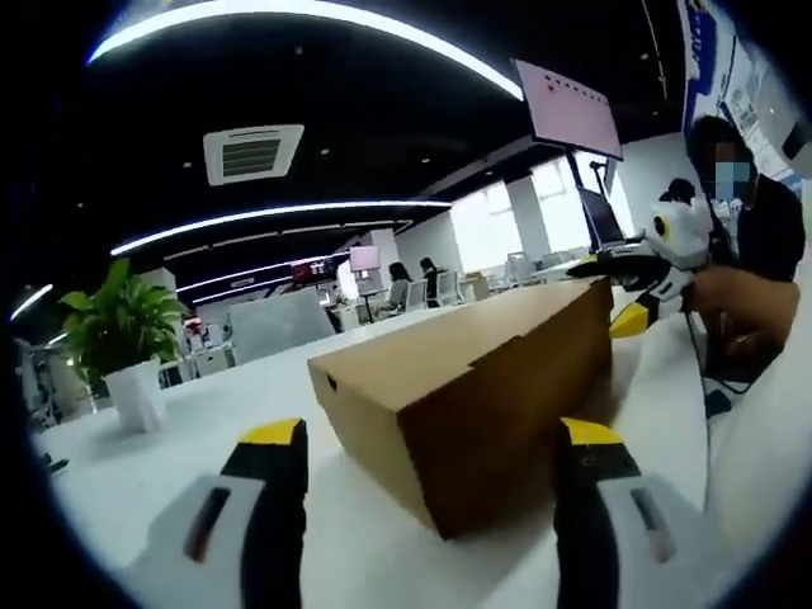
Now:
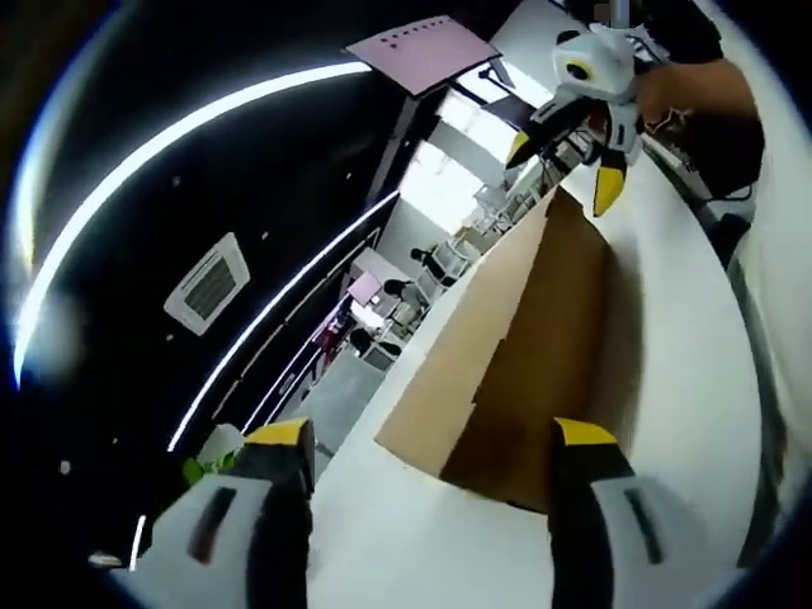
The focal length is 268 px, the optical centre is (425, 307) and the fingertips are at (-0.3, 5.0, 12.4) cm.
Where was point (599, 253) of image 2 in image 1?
[603, 352]
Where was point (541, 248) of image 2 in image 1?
[571, 304]
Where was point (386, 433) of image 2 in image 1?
[329, 359]
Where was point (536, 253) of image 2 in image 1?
[565, 305]
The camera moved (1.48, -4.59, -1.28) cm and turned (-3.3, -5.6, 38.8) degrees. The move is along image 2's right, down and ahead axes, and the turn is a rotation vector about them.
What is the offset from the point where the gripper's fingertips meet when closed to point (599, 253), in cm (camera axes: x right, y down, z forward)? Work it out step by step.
In image 1: (603, 352)
Lens distortion: too large to triangulate
Depth ≈ 23.8 cm
Right of the camera ≈ 18.6 cm
Down from the camera ≈ -5.9 cm
Offset = (right, down, depth) − fingertips = (18.6, -5.9, 23.8) − (-0.3, 5.0, 12.4) = (18.9, -10.9, 11.4) cm
Is that point where the fingertips would close? no
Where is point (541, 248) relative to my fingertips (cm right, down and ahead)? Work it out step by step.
In image 1: (571, 304)
Lens distortion: too large to triangulate
Depth ≈ 18.7 cm
Right of the camera ≈ 8.8 cm
Down from the camera ≈ -4.6 cm
Offset = (right, down, depth) − fingertips = (8.8, -4.6, 18.7) − (-0.3, 5.0, 12.4) = (9.1, -9.6, 6.3) cm
Is that point where the fingertips would close? no
